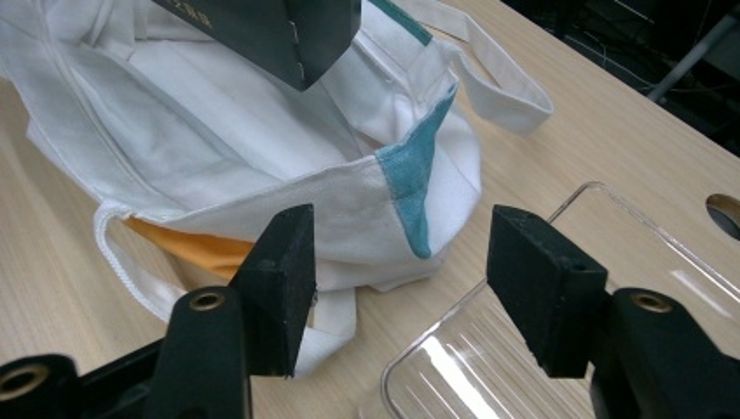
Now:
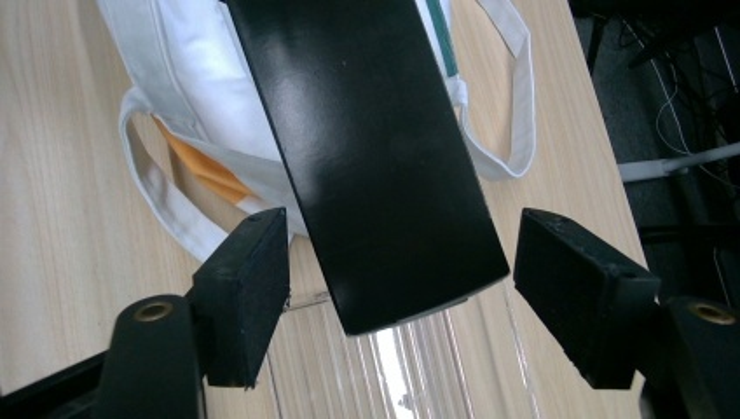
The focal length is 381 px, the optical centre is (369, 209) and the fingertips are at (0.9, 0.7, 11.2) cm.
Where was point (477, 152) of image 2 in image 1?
[497, 98]
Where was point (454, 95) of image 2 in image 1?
[443, 52]
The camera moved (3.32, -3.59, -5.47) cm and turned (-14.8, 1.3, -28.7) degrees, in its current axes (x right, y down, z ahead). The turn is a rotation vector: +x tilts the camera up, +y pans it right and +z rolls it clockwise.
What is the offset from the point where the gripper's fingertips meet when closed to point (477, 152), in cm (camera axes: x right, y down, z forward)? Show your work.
Same point in image 1: (497, 98)
Lens distortion: small
Without the rotation = (497, 98) rotated by (14.8, -1.3, 28.7) degrees = (565, 70)
Shift in x = 565 − 477 = 88 px
Pixels from centre = 565 − 369 = 196 px
Depth = (focal length × move right − pixels from centre × move ahead) / shift = (381 × 3.32 − 196 × (-5.47)) / 88 = (1264.92 − (-1072.12)) / 88 = 2337.04 / 88 = 26.6 cm
Right of the camera = (x − centre x) × depth / focal length = (477 − 369) × 26.6 / 381 = 7.5 cm
Down from the camera = (y − centre y) × depth / focal length = (152 − 209) × 26.6 / 381 = -4.0 cm
Offset = (right, down, depth) − fingertips = (7.5, -4.0, 26.6) − (0.9, 0.7, 11.2) = (6.6, -4.7, 15.4) cm
Would closing now pinch that exact spot? no
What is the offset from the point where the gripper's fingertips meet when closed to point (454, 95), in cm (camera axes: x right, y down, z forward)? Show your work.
Same point in image 1: (443, 52)
Lens distortion: small
Without the rotation = (443, 52) rotated by (14.8, -1.3, 28.7) degrees = (545, -9)
Shift in y = -9 − 95 = -104 px
Pixels from centre = -9 − 209 = -218 px
Depth = (focal length × move down − pixels from centre × move ahead) / shift = (381 × (-3.59) − (-218) × (-5.47)) / (-104) = (-1367.79 − 1192.46) / (-104) = -2560.25 / (-104) = 24.6 cm
Right of the camera = (x − centre x) × depth / focal length = (454 − 369) × 24.6 / 381 = 5.5 cm
Down from the camera = (y − centre y) × depth / focal length = (95 − 209) × 24.6 / 381 = -7.4 cm
Offset = (right, down, depth) − fingertips = (5.5, -7.4, 24.6) − (0.9, 0.7, 11.2) = (4.6, -8.1, 13.4) cm
Would closing now pinch that exact spot? no
